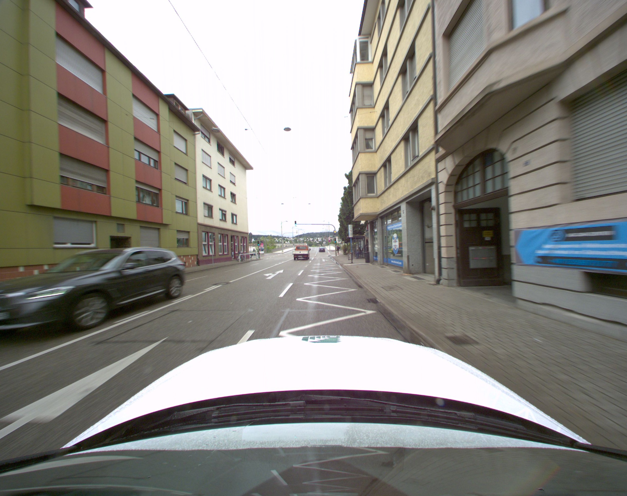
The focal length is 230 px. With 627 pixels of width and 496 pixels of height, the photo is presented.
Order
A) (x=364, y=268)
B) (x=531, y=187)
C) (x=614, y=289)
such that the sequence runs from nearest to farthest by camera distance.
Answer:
(x=614, y=289) → (x=531, y=187) → (x=364, y=268)

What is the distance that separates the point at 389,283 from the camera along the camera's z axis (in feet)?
29.9

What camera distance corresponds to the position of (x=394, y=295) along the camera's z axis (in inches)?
285

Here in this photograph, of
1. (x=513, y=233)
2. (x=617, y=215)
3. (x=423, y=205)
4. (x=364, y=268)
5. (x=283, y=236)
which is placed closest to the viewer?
(x=617, y=215)

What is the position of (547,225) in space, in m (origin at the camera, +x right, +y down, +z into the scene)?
(4.14, -0.37, 4.23)

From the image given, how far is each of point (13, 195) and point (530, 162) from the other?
17628 mm

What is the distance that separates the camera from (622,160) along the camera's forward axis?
11.0 feet

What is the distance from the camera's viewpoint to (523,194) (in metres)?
4.69

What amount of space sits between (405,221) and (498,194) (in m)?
5.73

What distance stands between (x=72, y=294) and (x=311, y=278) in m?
8.44

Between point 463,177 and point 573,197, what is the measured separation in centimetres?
351

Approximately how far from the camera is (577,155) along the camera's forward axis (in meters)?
3.92

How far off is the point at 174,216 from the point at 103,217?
6.79 m

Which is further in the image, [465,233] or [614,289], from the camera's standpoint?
[465,233]

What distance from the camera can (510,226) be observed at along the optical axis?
5.04 meters

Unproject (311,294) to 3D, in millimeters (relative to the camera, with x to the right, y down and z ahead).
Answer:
(-216, 1563, 7805)

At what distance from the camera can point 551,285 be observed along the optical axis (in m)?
4.24

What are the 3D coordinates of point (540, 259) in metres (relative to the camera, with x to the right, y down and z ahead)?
(4.16, 0.24, 4.38)

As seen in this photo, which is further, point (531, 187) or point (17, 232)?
point (17, 232)

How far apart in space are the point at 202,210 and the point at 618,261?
92.6 ft

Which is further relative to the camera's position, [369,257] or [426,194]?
[369,257]

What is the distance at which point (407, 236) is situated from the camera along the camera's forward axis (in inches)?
443

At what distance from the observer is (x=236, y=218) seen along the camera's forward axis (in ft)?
118
